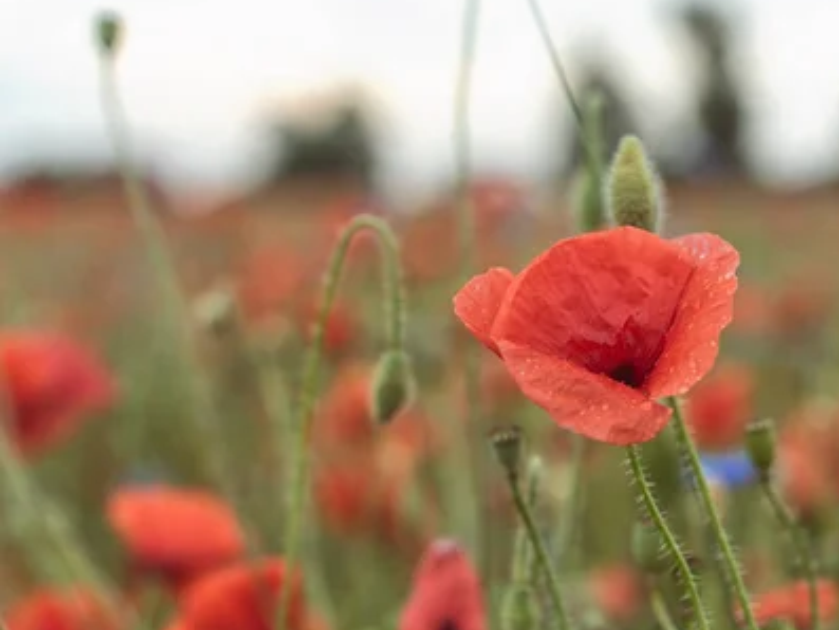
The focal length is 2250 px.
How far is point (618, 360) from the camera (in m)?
0.516
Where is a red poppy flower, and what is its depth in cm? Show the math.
Pixel: (607, 326)
Endpoints: (480, 341), (732, 303)
Size in pixels = √((732 - 480)² + (341 - 303)²) = 255 px
True size ≈ 5.6 cm
Depth = focal length × true size / size in pixels = 2250 × 5.6 / 255 = 49.4 cm
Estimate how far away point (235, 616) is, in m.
0.798
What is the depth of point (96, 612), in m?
0.883
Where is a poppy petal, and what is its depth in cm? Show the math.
Pixel: (599, 301)
Endpoints: (493, 328), (692, 275)
Size in pixels = √((692 - 493)² + (328 - 275)²) = 206 px
True size ≈ 4.6 cm
Depth = focal length × true size / size in pixels = 2250 × 4.6 / 206 = 50.2 cm
